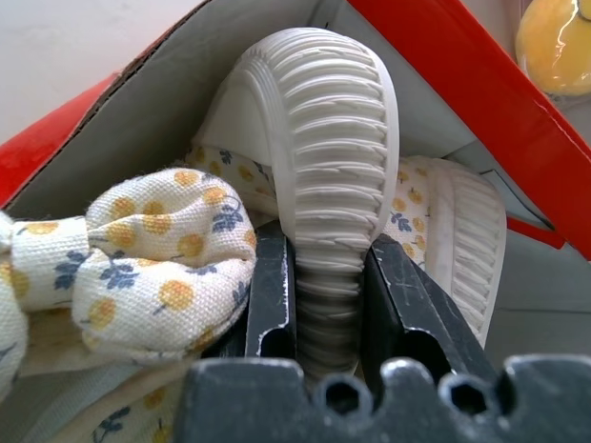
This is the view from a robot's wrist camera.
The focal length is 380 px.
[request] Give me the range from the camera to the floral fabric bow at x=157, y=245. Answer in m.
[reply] 0.063 m
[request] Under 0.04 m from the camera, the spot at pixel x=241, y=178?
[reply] no
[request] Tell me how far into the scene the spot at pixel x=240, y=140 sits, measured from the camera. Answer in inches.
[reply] 3.6 in
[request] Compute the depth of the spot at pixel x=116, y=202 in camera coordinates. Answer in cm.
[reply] 6.3 cm
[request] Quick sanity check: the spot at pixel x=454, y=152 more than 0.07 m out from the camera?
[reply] yes
